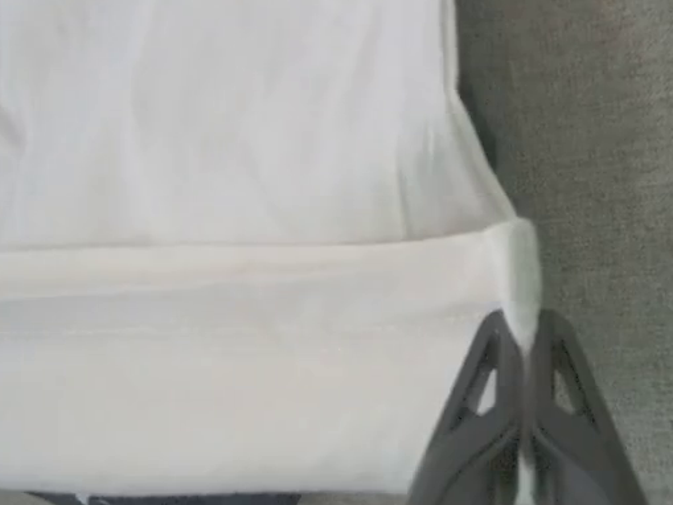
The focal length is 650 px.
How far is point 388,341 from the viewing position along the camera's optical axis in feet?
0.394

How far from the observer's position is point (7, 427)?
173 mm

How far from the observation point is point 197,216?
0.475 ft

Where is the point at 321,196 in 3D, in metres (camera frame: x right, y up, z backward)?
(-0.002, 0.010, -0.125)

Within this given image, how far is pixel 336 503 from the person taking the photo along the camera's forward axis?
0.171 m

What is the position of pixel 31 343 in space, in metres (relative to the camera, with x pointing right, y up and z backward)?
(-0.067, -0.021, -0.174)

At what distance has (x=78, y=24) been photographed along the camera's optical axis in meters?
0.180

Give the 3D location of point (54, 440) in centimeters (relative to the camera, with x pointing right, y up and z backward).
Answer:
(-5.9, -4.1, -16.3)

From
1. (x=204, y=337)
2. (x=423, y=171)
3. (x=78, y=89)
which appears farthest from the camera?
(x=78, y=89)

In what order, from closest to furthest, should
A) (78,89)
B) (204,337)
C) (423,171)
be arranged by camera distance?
1. (423,171)
2. (204,337)
3. (78,89)

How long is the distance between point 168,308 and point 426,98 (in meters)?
0.070

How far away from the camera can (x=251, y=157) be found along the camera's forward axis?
140mm

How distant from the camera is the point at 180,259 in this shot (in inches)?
5.54

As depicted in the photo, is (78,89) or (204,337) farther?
(78,89)

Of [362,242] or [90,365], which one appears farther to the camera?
[90,365]

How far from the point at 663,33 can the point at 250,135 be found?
0.283ft

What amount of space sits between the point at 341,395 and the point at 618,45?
0.089m

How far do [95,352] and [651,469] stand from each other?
122 mm

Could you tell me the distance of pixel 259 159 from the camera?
0.138m

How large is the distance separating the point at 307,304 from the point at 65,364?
68 millimetres

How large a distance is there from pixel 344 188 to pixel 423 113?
2.1 cm

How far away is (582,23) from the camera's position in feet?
0.425
